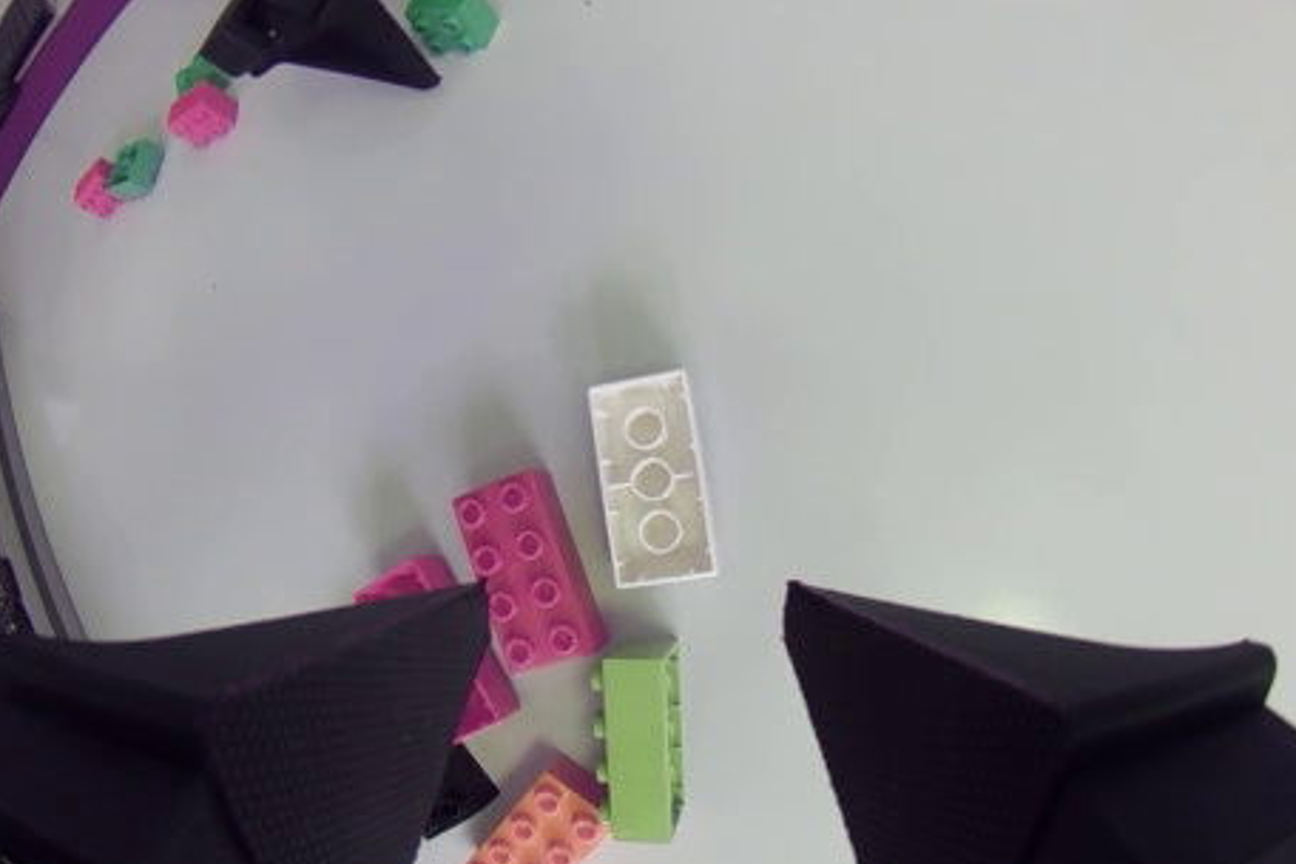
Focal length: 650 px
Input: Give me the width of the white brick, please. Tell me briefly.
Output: Roughly 1.2 in.
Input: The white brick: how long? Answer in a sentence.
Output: That's around 2.5 in.
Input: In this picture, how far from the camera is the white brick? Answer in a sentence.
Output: I'd say 7.8 in.
